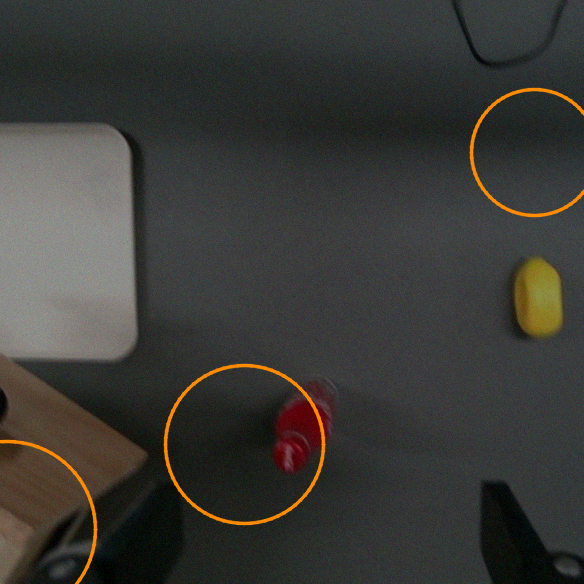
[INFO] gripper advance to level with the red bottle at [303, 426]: 29 cm.
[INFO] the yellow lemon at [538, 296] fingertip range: 43 cm.
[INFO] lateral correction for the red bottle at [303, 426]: Left.
